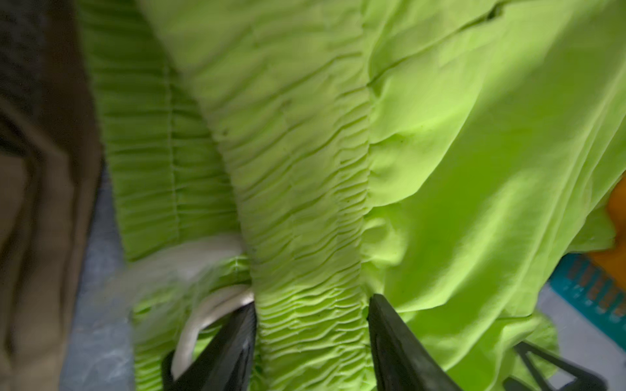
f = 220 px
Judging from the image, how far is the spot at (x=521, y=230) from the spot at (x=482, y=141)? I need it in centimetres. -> That's roughly 6.0 centimetres.
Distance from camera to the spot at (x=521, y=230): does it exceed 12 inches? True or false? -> false
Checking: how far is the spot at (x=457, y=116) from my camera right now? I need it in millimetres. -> Close to 87 millimetres.
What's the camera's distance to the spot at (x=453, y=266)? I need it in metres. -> 0.115 metres from the camera.
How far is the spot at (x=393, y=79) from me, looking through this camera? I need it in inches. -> The depth is 2.6 inches.
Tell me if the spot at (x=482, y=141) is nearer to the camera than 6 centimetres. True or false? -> false
